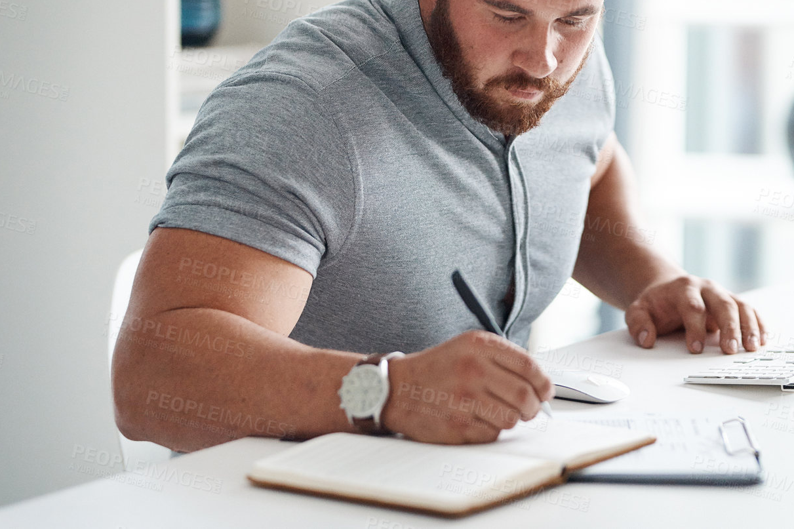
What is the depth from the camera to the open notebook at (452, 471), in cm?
244.1
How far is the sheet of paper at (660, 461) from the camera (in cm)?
254.3
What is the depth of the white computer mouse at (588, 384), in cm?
267.2
